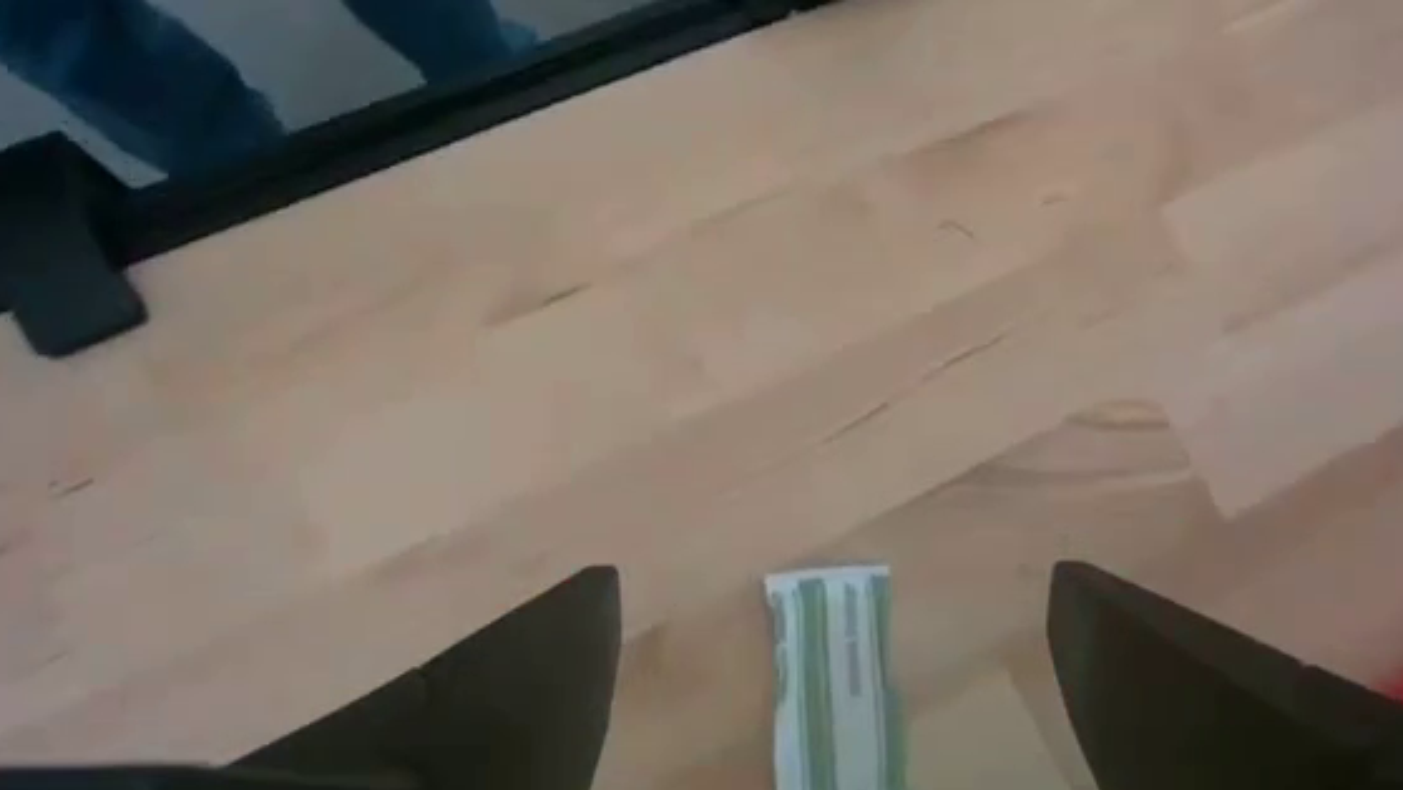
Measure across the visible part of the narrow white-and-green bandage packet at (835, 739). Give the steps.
Physical span ≈ 3.3 cm
Endpoints: (775, 744), (900, 734)
Span in the image = √((900 - 775)² + (744 - 734)²) = 125 px
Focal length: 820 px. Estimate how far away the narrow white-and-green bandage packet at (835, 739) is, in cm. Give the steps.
Depth = focal length · physical span / span in the image = 820 · 3.3 / 125 = 21.6 cm
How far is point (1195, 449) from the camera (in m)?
0.237
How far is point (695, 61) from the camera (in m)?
0.246
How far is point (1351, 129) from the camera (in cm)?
26.4
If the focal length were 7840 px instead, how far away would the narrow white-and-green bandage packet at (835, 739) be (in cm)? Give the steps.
Depth = focal length · physical span / span in the image = 7840 · 3.3 / 125 = 207.0 cm
